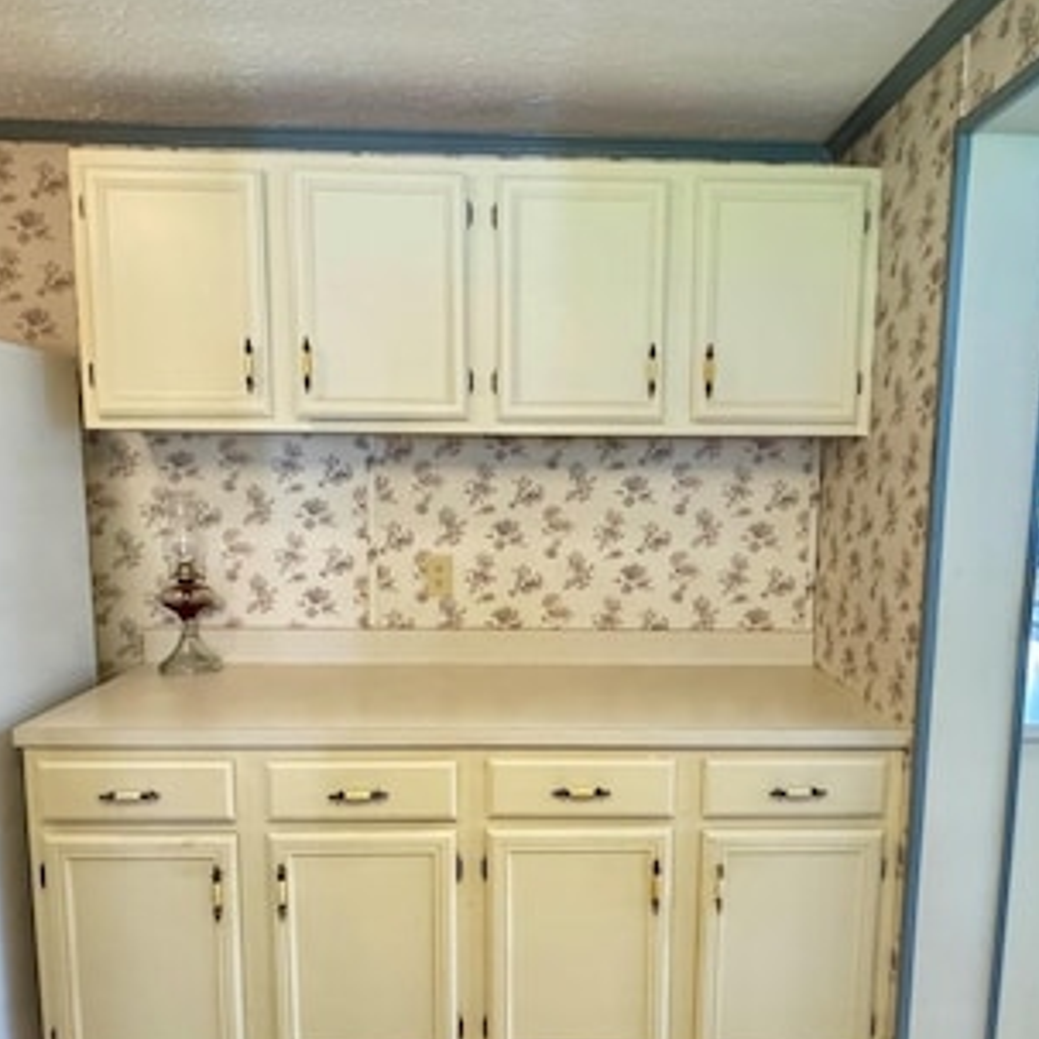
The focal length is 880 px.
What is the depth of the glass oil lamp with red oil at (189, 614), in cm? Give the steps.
Opposite edges: (185, 538), (184, 675)
True size ~ 36.0 cm
Size in the image = sqrt((185 - 184)**2 + (675 - 538)**2) = 137 px
Distance = focal length * true size / size in the image = 880 * 36.0 / 137 = 231.2 cm
